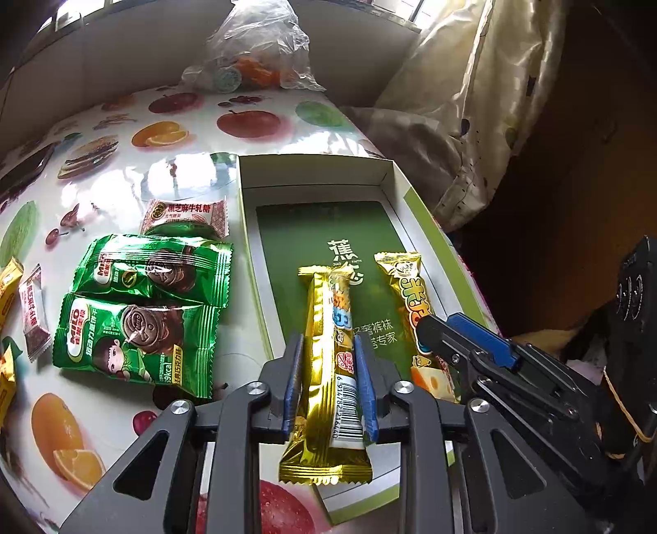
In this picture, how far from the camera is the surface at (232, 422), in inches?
2.4 in
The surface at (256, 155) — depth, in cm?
17.4 cm
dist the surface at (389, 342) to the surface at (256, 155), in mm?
169 mm
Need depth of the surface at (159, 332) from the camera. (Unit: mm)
118 mm
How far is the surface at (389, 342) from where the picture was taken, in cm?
16.7 cm
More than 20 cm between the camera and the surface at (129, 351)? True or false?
false
